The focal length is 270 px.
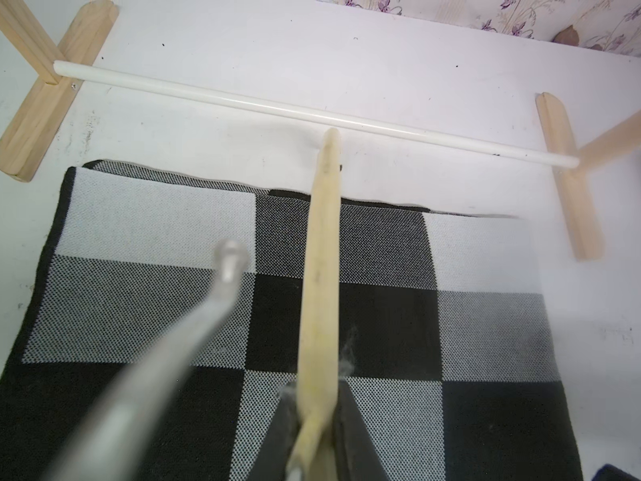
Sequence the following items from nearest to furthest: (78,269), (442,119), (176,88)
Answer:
(78,269) < (176,88) < (442,119)

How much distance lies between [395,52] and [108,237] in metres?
0.40

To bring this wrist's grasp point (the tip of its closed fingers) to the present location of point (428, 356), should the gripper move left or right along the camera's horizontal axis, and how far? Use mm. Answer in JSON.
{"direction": "right", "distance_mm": 96}

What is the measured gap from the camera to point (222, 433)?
0.658ft

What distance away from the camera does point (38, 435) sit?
7.27 inches

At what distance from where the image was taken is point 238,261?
241mm

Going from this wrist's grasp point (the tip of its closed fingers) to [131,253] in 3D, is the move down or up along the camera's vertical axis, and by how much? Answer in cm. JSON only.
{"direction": "up", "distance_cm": 3.9}

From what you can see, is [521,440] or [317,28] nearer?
[521,440]

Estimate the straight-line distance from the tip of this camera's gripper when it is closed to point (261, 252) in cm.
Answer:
16.4

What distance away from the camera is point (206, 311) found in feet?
0.74

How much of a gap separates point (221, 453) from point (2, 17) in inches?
14.48

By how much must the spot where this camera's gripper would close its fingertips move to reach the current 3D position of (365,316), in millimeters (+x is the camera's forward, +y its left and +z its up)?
(146, -41, -14)

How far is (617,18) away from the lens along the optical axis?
435mm

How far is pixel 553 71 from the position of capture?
408 mm

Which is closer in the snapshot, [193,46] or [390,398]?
[390,398]

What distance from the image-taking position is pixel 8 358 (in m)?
0.19

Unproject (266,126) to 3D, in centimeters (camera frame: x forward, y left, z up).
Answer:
(30.1, 6.1, 12.0)

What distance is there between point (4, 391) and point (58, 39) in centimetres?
33.9

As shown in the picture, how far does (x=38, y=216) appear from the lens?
0.24 meters

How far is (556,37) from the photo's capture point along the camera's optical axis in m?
0.46

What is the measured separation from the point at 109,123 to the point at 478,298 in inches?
16.03

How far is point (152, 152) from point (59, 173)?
0.270 ft

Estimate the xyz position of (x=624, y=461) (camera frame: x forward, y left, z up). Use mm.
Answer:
(242, -270, -183)

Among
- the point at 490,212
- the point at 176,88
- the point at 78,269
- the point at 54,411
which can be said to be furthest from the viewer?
the point at 490,212

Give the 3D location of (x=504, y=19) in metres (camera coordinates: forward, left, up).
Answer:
(0.435, -0.299, 0.336)

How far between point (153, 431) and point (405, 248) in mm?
249
